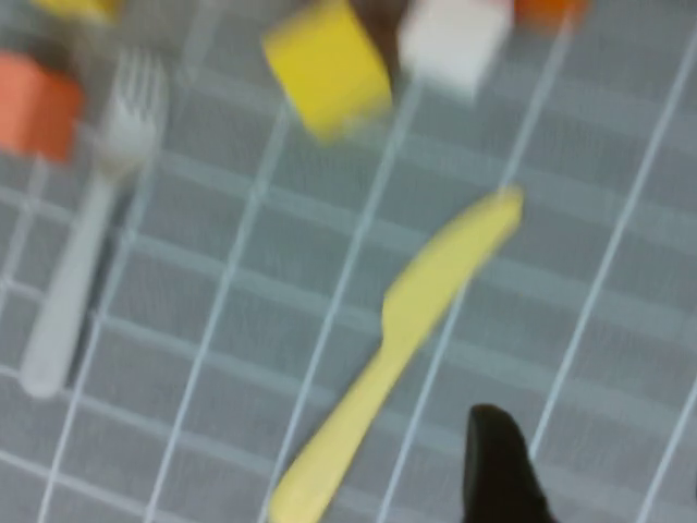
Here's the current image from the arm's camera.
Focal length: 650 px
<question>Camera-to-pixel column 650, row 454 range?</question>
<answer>28.2 cm</answer>
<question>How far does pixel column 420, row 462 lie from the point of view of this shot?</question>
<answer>28.3 cm</answer>
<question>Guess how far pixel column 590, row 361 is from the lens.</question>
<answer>28.3 cm</answer>
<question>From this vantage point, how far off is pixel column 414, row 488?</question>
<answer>28.4 cm</answer>
